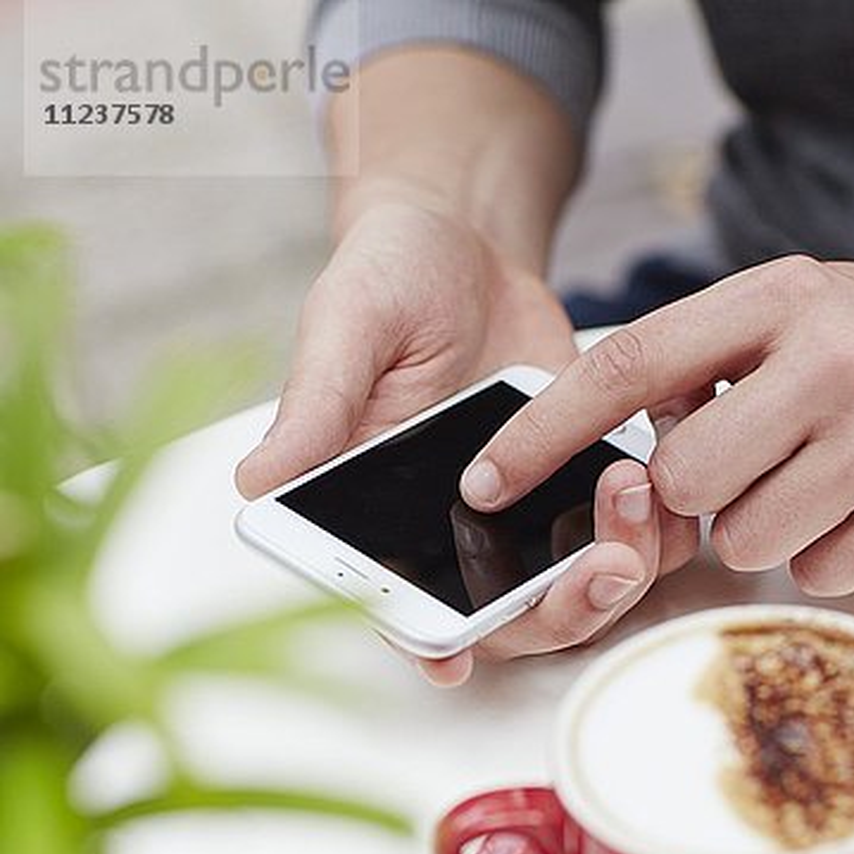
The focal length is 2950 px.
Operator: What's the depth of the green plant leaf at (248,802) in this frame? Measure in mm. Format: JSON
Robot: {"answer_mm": 566}
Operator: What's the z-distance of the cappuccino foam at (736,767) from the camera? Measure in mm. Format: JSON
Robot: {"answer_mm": 688}
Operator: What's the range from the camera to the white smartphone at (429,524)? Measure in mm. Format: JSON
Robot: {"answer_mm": 889}
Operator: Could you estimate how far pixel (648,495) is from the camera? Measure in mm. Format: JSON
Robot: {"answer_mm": 876}
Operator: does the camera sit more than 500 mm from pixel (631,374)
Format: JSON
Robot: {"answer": true}
